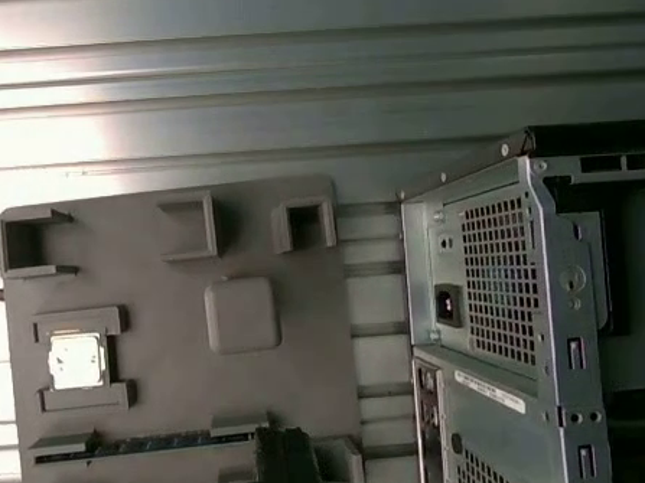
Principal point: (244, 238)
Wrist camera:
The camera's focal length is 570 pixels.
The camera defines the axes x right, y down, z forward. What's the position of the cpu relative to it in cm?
(-10.3, 7.4, 35.2)
